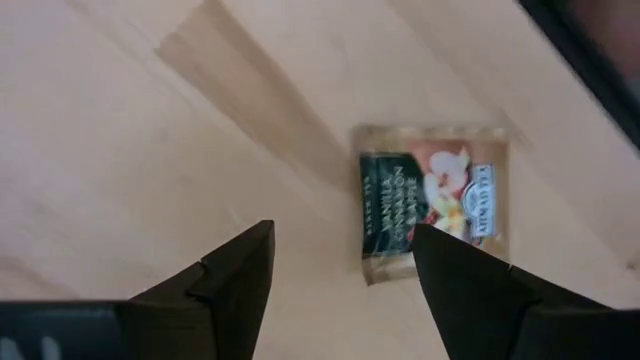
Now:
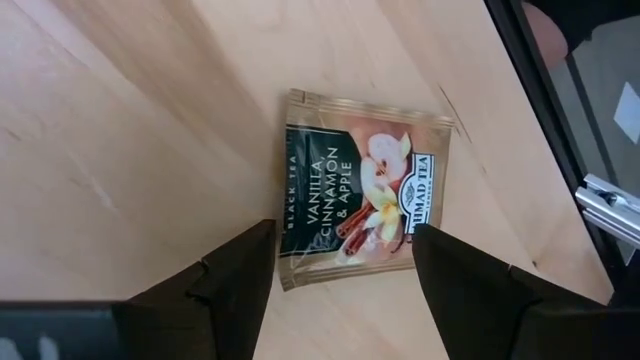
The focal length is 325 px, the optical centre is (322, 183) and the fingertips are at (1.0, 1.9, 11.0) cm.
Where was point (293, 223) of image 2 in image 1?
[371, 230]
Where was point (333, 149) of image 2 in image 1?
[399, 167]
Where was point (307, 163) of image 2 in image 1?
[379, 181]
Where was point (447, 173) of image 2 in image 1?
[510, 179]
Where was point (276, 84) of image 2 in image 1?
[348, 120]
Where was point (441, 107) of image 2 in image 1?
[497, 121]
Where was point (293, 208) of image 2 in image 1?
[370, 218]
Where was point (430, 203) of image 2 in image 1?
[495, 208]
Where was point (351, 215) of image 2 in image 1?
[419, 221]
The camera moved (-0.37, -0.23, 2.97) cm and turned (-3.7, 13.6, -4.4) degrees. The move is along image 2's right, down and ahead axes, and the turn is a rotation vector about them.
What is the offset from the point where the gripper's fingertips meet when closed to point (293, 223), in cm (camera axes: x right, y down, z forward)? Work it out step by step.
In image 1: (371, 230)
Lens distortion: small, but the parallax is too slight for a reliable depth
Depth by eye ≈ 10.9 cm
Right of the camera = (x - centre x) * depth / focal length = (293 - 322) * 10.9 / 325 = -1.0 cm
Down from the camera = (y - centre y) * depth / focal length = (223 - 183) * 10.9 / 325 = 1.3 cm
Offset = (right, down, depth) - fingertips = (-1.0, 1.3, 10.9) - (1.0, 1.9, 11.0) = (-2.0, -0.6, -0.1) cm
If I closed now, would that point be between the fingertips? yes
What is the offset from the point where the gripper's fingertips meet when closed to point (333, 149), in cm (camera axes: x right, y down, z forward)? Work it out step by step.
In image 1: (399, 167)
Lens distortion: small
Without the rotation = (399, 167) rotated by (3.7, -13.6, 4.4) degrees = (322, 149)
Shift in x = 322 - 333 = -11 px
Pixels from centre = 322 - 322 = 0 px
Depth = (focal length * move right - pixels from centre * move ahead) / shift = (325 * (-0.37) - 0 * 2.97) / (-11) = (-120.25 - 0) / (-11) = -120.25 / (-11) = 10.9 cm
Right of the camera = (x - centre x) * depth / focal length = (333 - 322) * 10.9 / 325 = 0.4 cm
Down from the camera = (y - centre y) * depth / focal length = (149 - 183) * 10.9 / 325 = -1.1 cm
Offset = (right, down, depth) - fingertips = (0.4, -1.1, 10.9) - (1.0, 1.9, 11.0) = (-0.6, -3.0, -0.1) cm
If I closed now, would that point be between the fingertips? no
